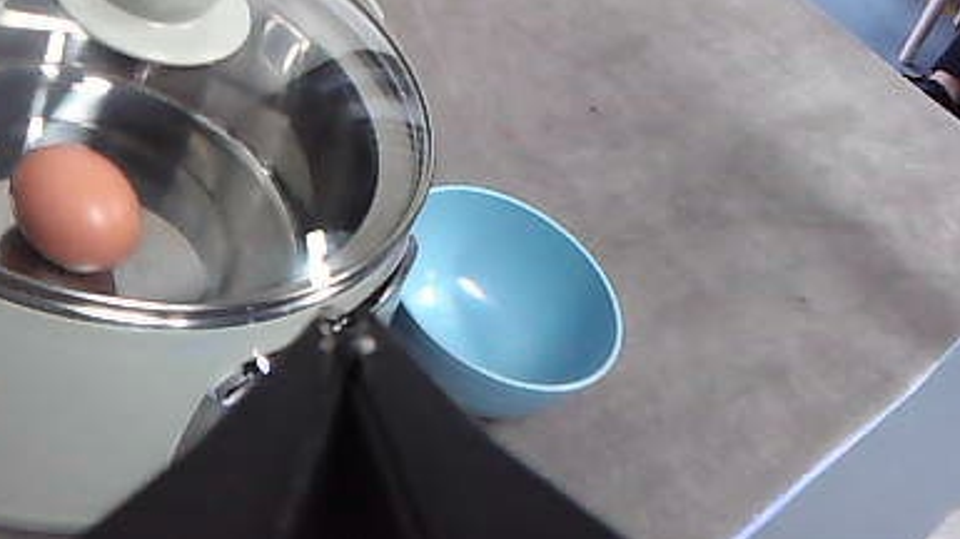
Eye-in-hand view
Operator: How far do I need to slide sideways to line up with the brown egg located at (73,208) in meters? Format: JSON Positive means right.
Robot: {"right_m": -0.10}
